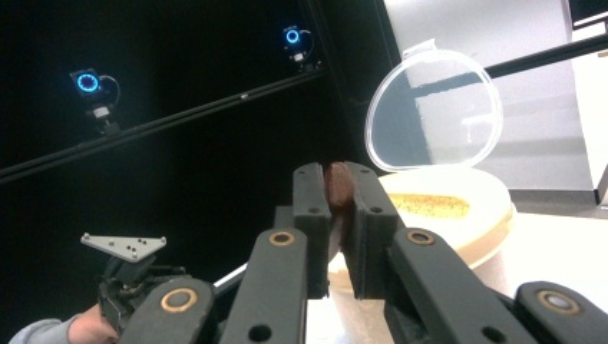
Operator: camera to the point at (x=298, y=242) distance pls
(Unit: centimetres) Roughly is fine.
Robot: roughly 7 cm
Operator: quick q: the point at (x=509, y=225) farther from cam than the point at (x=387, y=108)? Answer yes or no.
Robot: no
Operator: How much distance separates the camera from the point at (x=565, y=75)? (Unit: centimetres) Roughly is fine.
Robot: roughly 136 cm
Operator: Tell me the distance from the viewpoint to the point at (x=131, y=101). (Unit: centimetres) Roughly is fine.
Robot: roughly 110 cm
Operator: Which is the closer of the two, the point at (x=241, y=52) or the point at (x=339, y=237)?
Robot: the point at (x=339, y=237)
